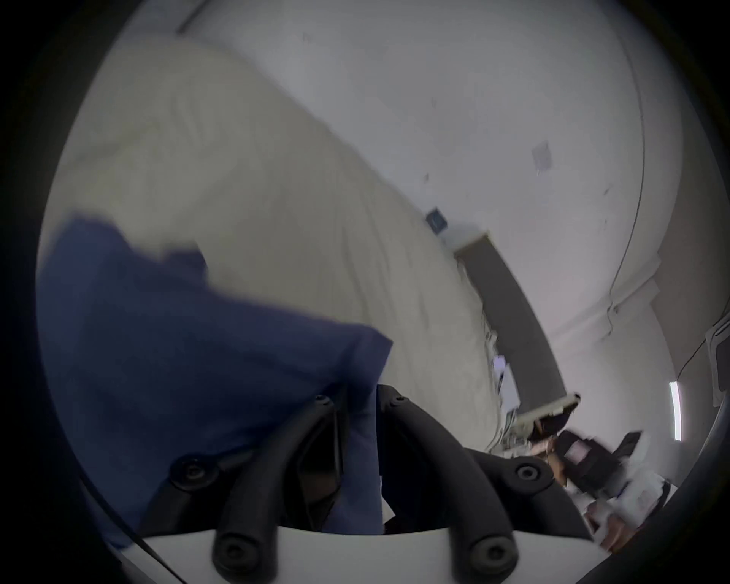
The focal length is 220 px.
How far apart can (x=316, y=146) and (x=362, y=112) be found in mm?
605

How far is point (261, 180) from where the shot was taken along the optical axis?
218mm

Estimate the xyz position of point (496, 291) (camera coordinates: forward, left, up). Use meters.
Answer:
(1.089, -0.745, 0.009)

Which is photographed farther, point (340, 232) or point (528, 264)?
point (528, 264)

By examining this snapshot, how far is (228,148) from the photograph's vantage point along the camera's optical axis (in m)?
0.188

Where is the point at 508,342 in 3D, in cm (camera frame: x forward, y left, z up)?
(91.5, -71.5, -25.0)

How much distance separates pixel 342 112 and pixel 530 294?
2.629 metres

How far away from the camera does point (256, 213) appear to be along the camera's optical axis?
7.54 inches

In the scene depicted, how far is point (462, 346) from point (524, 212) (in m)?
1.362

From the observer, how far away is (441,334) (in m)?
0.471

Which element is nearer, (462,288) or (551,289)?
(462,288)

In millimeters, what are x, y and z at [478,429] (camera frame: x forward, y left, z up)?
(412, -275, -334)

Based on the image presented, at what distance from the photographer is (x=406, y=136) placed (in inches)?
34.45

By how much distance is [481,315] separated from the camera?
103.2cm

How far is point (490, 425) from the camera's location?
49.5 centimetres

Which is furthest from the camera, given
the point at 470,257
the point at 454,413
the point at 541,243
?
the point at 541,243

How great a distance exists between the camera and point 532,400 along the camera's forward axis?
705 millimetres

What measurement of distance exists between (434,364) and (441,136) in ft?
3.582

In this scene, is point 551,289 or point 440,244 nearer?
point 440,244

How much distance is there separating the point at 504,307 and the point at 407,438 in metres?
1.206

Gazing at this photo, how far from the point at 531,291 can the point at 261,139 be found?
2.769 meters

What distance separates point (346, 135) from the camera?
0.847 m

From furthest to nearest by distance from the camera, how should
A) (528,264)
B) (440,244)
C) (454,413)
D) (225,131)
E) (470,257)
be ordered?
(528,264), (470,257), (440,244), (454,413), (225,131)
